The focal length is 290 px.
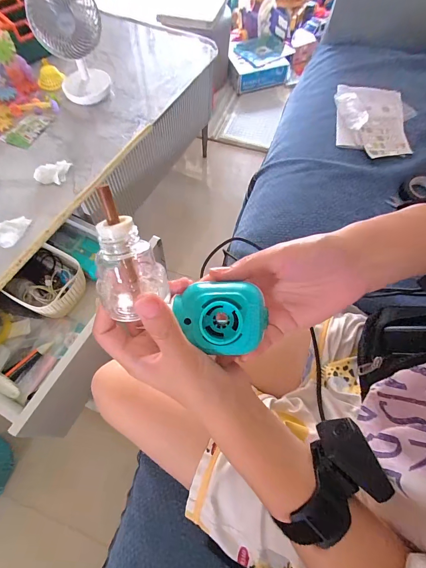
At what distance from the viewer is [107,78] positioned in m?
0.922

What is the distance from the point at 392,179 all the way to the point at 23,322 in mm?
843

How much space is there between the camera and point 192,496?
0.336 m

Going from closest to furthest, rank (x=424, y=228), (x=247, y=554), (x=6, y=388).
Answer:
(x=424, y=228)
(x=247, y=554)
(x=6, y=388)

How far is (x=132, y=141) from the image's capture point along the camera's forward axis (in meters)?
0.784

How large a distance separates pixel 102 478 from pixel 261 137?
1.505m

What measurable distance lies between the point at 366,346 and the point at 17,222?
27.81 inches

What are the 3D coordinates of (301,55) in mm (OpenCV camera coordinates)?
(417, -1090, 1610)

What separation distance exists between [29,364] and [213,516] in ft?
1.723

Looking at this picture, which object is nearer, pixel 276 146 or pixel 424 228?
pixel 424 228

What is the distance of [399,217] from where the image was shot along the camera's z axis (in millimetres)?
266

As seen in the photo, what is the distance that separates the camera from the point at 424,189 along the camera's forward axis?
621 millimetres

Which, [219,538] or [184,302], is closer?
[184,302]

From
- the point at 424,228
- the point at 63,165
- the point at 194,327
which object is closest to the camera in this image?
the point at 194,327

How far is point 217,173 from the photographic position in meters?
1.427

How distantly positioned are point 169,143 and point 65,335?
0.721 meters

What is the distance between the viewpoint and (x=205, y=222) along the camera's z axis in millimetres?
1282

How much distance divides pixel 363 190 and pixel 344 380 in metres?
0.394

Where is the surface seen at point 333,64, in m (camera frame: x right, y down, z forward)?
(0.300, -0.551, 0.854)

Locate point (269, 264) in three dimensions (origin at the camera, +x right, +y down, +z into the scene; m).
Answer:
(0.041, -0.012, 0.226)

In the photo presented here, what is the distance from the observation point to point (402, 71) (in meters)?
0.795

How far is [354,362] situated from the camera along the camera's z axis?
40.5 cm

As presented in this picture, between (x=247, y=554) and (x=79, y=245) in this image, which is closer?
(x=247, y=554)
